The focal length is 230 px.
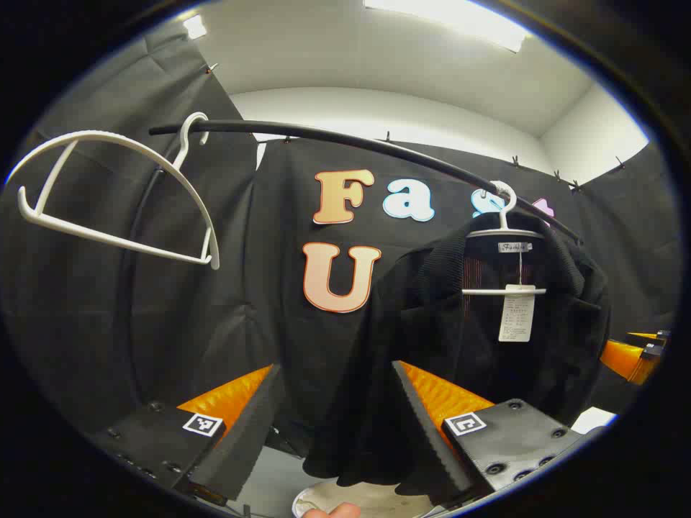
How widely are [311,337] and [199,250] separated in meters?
0.59

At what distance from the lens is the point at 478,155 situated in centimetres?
100.7

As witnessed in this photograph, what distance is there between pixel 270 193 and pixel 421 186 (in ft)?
2.41

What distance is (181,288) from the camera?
644 millimetres

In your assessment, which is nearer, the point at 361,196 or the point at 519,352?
the point at 519,352

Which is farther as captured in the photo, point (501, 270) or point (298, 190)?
point (298, 190)

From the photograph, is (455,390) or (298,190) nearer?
(455,390)

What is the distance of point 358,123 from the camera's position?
1281 millimetres

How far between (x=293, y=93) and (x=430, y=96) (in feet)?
3.80

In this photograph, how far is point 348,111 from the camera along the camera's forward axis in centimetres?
133.6

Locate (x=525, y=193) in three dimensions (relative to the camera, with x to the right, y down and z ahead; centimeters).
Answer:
(91.9, -37.9, 86.4)

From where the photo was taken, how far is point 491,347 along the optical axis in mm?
281

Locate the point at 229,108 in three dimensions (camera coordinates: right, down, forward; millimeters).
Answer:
(-522, -786, 736)

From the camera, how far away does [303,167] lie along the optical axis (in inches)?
43.33

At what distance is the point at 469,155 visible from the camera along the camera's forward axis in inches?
40.11

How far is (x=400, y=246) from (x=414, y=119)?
1082 millimetres

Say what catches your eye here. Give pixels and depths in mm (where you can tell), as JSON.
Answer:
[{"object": "hangers", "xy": [114, 191]}, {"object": "paper tag", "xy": [517, 313], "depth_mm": 264}]

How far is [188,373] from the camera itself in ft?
1.95
